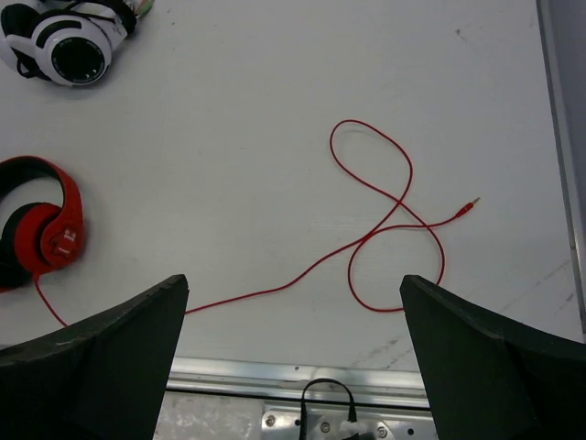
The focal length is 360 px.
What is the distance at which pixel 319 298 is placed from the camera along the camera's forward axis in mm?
427

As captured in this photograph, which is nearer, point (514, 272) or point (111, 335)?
point (111, 335)

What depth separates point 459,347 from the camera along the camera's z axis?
0.321ft

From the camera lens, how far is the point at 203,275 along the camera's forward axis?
451 mm

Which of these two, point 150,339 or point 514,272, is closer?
point 150,339

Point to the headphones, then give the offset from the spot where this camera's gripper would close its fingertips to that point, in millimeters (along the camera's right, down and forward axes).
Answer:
(55, 234), offset (-286, -10, 276)

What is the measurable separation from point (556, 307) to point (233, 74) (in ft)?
1.657

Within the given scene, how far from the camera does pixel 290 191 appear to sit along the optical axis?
0.465 meters

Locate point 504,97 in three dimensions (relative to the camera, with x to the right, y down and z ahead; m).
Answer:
(0.267, -0.162, 0.461)

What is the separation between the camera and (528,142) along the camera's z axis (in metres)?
0.443

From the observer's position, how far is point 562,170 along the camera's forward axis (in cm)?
43.3

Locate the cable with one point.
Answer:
(274, 289)

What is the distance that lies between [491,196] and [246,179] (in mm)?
306

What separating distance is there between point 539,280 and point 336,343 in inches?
9.49

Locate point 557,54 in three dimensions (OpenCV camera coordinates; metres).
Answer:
(0.348, -0.225, 0.478)

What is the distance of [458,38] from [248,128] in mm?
314

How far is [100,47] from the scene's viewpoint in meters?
0.496

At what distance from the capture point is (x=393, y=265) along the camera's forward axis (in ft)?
1.400

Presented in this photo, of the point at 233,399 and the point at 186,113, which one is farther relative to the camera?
the point at 186,113
